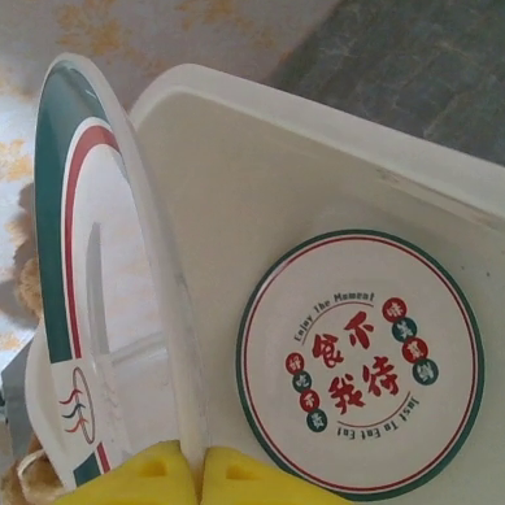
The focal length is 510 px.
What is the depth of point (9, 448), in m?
0.77
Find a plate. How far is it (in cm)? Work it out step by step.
Position in the image: (360, 348)
Edge pixels: (246, 311), (475, 414)
Size in pixels = √((475 − 246)² + (414 − 311)²) = 251 px
Real size ≈ 17.6 cm
Distance = focal length × real size / size in pixels = 510 × 17.6 / 251 = 35.8 cm
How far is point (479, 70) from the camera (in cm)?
33.1
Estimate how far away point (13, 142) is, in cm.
43.4
